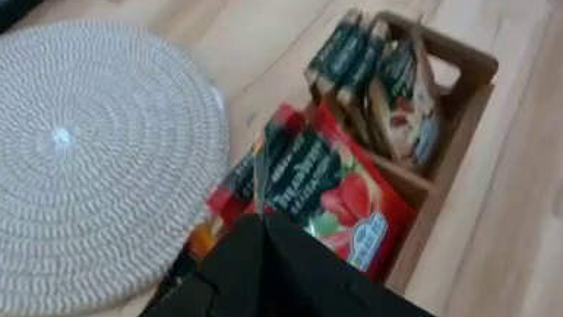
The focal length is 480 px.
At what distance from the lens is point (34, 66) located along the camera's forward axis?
0.28 meters

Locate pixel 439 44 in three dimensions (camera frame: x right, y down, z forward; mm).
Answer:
(82, -60, 261)

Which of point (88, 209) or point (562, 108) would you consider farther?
point (562, 108)

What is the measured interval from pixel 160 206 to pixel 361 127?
11.1 centimetres

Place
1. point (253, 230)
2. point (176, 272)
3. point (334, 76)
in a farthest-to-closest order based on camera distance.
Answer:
point (334, 76) → point (176, 272) → point (253, 230)

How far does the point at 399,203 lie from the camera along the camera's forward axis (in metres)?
0.23

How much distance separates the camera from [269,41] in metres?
0.33

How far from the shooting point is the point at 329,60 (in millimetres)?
238

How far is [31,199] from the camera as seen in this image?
0.24 m

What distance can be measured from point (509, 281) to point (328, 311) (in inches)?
9.19

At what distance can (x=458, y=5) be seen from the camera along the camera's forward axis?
1.247 ft

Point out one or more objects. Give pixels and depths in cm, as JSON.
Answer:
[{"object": "woven white disc", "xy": [48, 164], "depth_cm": 25.0}]

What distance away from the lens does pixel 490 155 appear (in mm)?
307

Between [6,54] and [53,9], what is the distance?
0.06 metres

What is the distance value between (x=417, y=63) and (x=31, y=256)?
0.22 metres

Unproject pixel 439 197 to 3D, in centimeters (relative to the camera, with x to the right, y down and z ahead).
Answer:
(7.1, 1.8, 22.8)

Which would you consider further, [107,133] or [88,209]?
[107,133]

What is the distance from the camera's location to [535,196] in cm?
29.5
